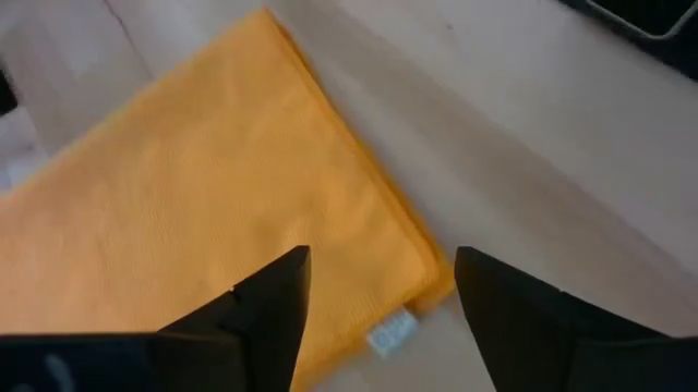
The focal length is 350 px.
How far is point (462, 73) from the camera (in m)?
0.172
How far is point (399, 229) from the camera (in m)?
0.159
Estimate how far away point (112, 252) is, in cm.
20.0
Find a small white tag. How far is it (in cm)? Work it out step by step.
Location: (389, 333)
Opposite edges: (373, 350), (411, 312)
Size in the image = √((411 − 373)² + (350 − 312)²) = 54 px
True size ≈ 2.3 cm
Depth = focal length × true size / size in the image = 350 × 2.3 / 54 = 14.9 cm
